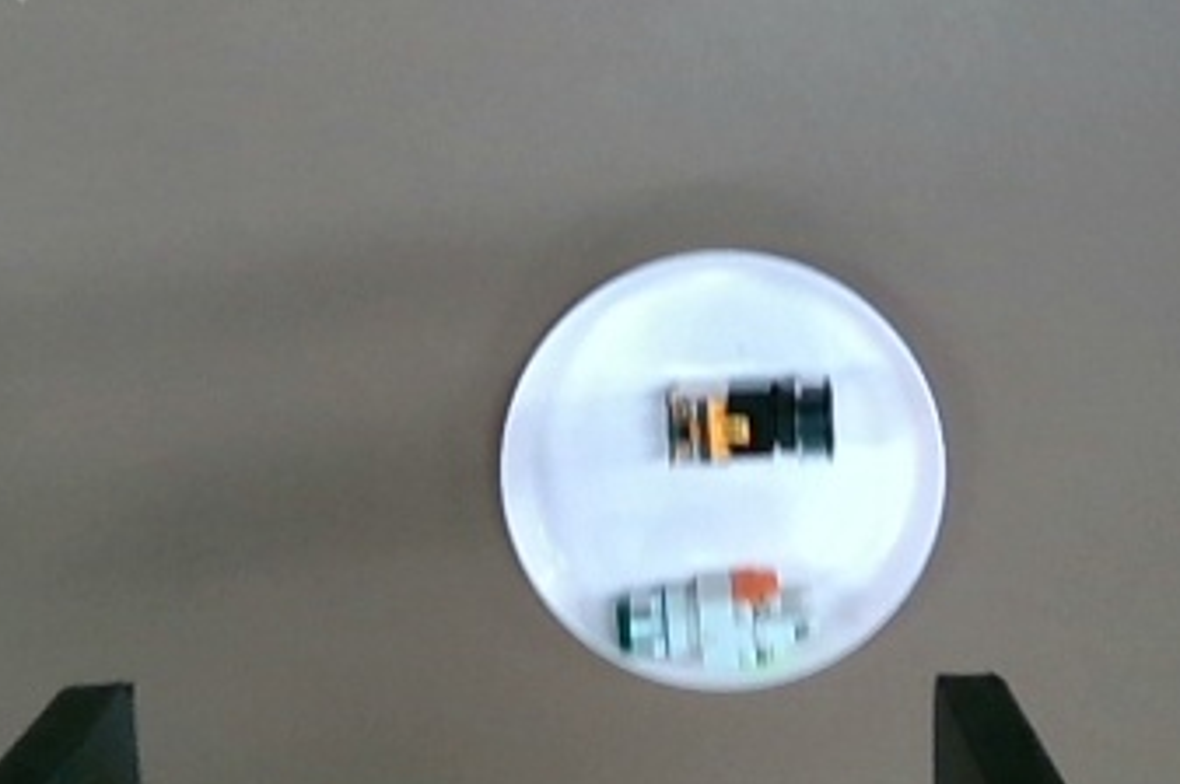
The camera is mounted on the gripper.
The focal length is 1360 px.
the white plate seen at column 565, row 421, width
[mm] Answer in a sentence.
Side to side, the width of the white plate seen at column 565, row 421 is about 186 mm.
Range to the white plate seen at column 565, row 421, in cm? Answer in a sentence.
The depth of the white plate seen at column 565, row 421 is 58 cm.
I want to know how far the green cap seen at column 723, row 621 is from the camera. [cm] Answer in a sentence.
From the lens, the green cap seen at column 723, row 621 is about 56 cm away.
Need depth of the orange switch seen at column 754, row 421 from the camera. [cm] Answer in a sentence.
The estimated depth of the orange switch seen at column 754, row 421 from the camera is 54 cm.
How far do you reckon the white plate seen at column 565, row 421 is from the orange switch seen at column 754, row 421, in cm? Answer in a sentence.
The orange switch seen at column 754, row 421 lies at a distance from the white plate seen at column 565, row 421 of about 8 cm.
